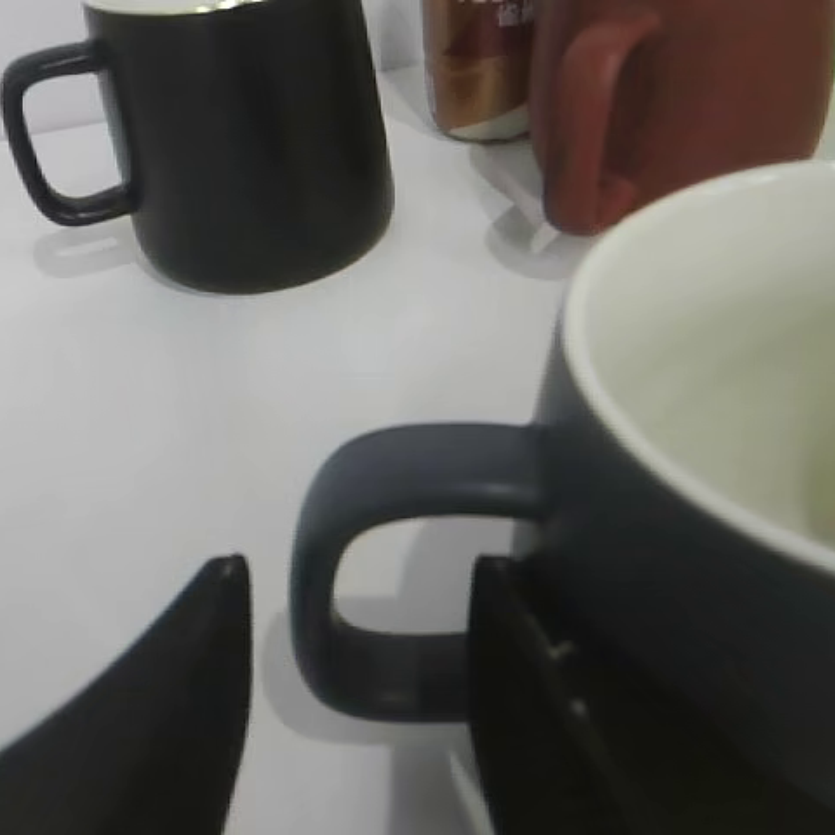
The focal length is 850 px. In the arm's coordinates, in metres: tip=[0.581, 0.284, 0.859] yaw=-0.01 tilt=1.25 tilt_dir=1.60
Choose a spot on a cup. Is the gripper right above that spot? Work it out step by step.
Cup: at (240, 103)
Spot straight below the gripper: (371, 712)
Error right in the picture ≈ -0.031 m
Error up in the picture ≈ 0.161 m
Picture right, in the arm's axes = (cos(yaw), sin(yaw)) = (cos(-0.01), sin(-0.01)) = (1.000, -0.010)
Picture up, in the arm's axes = (-sin(yaw), cos(yaw)) = (0.010, 1.000)
Move = error right × picture right + error up × picture up = -0.031 × (1.000, -0.010) + 0.161 × (0.010, 1.000) = (-0.029, 0.161) m
Goal = tip + move = (0.581, 0.284) + (-0.029, 0.161) = (0.552, 0.445) m
Length of the move = √((-0.029)² + 0.161²) = 0.164 m
Lined up (within 0.02 m)? 0.164 ≥ 0.02, so no
